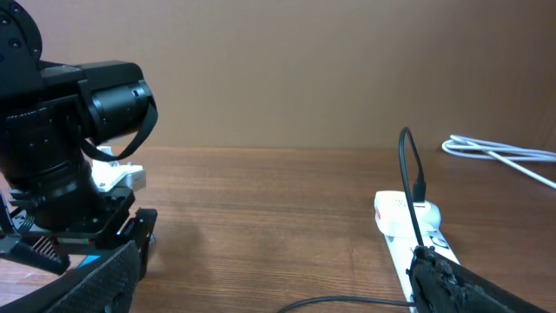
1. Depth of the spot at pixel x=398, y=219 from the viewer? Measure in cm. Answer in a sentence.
Along the camera's viewing axis, the spot at pixel x=398, y=219 is 32.7 centimetres out.
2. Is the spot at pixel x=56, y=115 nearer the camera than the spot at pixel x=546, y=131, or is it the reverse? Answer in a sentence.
Between the spot at pixel x=546, y=131 and the spot at pixel x=56, y=115, the nearer to the camera turns out to be the spot at pixel x=56, y=115.
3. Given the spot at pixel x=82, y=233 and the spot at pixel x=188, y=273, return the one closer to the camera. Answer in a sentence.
Of the spot at pixel x=82, y=233 and the spot at pixel x=188, y=273, the camera is closer to the spot at pixel x=82, y=233.
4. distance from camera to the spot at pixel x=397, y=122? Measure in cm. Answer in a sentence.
Measured from the camera, the spot at pixel x=397, y=122 is 60.3 centimetres away.
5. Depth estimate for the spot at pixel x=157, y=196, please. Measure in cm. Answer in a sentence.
In camera coordinates, the spot at pixel x=157, y=196 has a depth of 47.5 centimetres.
